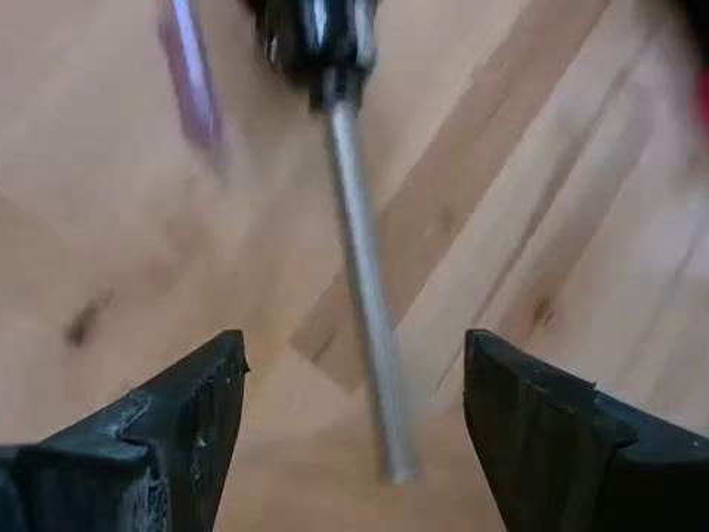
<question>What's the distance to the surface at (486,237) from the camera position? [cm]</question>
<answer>26.3 cm.</answer>
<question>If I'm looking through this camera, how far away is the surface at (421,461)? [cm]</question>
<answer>25.5 cm.</answer>
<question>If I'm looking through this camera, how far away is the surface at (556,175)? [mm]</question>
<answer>287 mm.</answer>
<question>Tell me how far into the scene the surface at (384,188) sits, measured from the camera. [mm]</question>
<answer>227 mm.</answer>
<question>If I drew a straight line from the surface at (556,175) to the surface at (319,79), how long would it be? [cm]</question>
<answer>17.0 cm.</answer>
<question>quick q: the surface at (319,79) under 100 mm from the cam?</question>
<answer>Nope.</answer>
